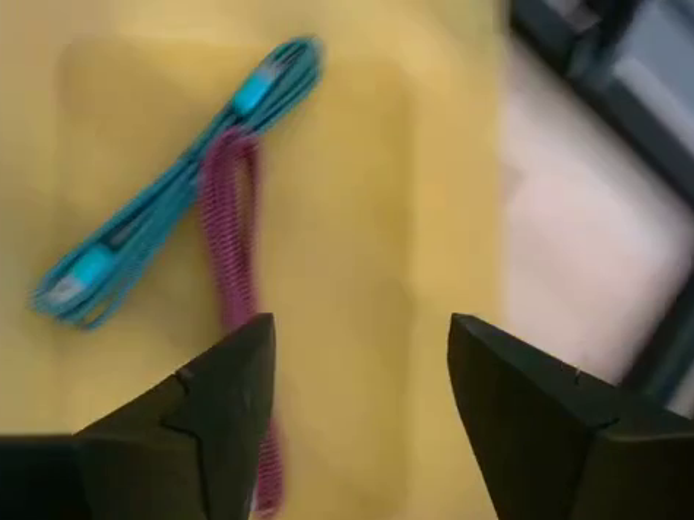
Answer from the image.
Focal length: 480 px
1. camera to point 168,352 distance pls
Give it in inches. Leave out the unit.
8.5
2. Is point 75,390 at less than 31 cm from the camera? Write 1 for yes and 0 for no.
1
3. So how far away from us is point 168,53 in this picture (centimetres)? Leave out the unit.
21.9
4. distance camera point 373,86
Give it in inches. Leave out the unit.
9.6
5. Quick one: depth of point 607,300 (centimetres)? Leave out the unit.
27.7
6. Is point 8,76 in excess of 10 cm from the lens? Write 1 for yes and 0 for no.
1
